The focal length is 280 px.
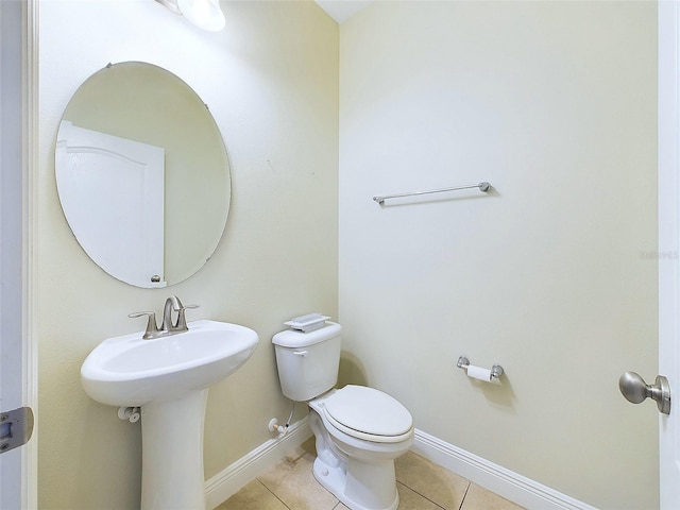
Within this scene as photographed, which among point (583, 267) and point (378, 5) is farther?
point (378, 5)

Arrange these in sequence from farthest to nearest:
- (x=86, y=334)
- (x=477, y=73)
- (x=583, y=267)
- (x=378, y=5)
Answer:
(x=378, y=5)
(x=477, y=73)
(x=583, y=267)
(x=86, y=334)

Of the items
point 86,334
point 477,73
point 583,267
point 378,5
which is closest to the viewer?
point 86,334

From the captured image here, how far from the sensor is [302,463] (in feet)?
4.93

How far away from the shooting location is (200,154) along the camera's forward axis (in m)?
1.23

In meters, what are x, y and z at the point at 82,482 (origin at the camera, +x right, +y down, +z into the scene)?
(-0.83, 0.74, 0.92)

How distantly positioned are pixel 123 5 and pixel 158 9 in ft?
0.41

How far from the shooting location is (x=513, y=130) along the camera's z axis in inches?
49.6

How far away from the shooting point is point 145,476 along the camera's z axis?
3.18 ft

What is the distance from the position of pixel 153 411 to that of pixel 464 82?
1.89 metres

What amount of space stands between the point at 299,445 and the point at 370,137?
1.86 metres

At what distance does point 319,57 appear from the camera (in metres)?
1.75

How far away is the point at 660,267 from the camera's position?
0.59m

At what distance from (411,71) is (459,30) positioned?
272 mm

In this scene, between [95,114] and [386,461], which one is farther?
[386,461]

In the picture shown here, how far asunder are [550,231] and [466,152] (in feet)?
1.70

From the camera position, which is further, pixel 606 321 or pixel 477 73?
pixel 477 73

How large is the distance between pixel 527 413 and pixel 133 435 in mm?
1583

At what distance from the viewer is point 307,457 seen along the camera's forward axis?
1.55m

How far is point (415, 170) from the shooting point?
1.55 metres

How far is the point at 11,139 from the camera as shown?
0.43 meters

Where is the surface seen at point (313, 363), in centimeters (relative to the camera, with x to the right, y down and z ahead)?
(-13, 55, 144)

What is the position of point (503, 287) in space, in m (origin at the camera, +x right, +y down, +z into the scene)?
(0.75, 0.15, 1.30)
